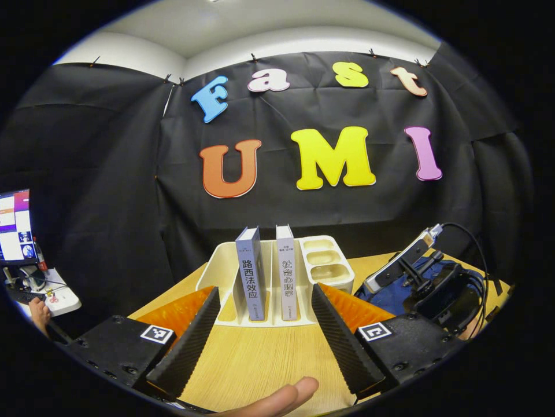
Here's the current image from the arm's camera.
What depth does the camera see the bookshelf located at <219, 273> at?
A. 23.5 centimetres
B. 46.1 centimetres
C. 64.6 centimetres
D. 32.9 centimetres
B
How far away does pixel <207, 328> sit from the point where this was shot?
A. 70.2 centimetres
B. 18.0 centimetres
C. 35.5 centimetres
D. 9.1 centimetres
D
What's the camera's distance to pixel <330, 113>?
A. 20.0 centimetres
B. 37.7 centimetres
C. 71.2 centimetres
C
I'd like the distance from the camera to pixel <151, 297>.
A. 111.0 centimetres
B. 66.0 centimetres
B
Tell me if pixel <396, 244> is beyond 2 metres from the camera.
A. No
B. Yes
A
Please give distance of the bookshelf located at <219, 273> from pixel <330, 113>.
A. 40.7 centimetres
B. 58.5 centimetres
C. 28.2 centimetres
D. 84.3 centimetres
D
